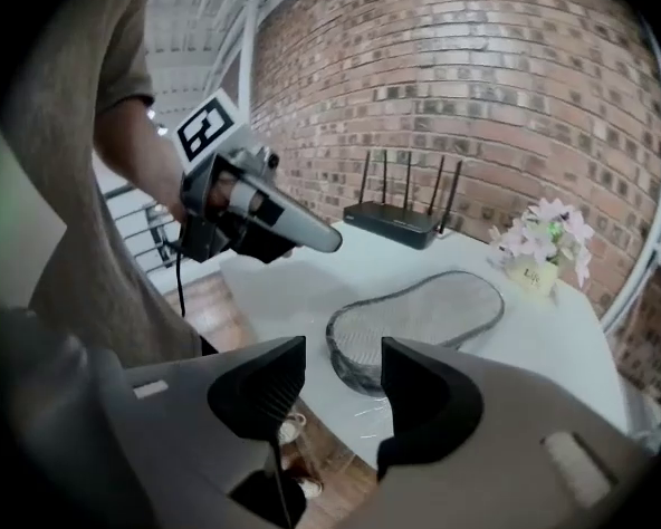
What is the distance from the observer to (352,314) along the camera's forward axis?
222 mm

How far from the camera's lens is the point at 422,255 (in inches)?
13.68

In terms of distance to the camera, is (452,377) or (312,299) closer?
(452,377)

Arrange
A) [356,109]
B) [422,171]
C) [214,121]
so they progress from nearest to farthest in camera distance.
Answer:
1. [214,121]
2. [422,171]
3. [356,109]

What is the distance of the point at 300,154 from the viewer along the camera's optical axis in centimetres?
87.4

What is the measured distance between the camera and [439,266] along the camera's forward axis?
0.31 m

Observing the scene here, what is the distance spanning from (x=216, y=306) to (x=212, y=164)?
56.81 inches

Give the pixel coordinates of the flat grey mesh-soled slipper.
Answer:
(425,315)

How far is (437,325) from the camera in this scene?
0.20 metres

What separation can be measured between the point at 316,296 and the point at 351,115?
2.446ft

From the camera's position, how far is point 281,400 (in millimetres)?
74

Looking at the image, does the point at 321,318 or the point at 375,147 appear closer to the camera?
the point at 321,318

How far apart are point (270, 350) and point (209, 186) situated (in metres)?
0.12

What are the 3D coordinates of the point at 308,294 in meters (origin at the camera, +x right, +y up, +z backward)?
(-0.032, -0.044, -0.251)

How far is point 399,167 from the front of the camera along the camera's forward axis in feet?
1.74

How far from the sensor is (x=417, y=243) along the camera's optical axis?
35.6cm

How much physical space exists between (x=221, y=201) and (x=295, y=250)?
23.1cm

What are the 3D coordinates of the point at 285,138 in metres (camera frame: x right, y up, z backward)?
(-0.302, 0.799, -0.919)
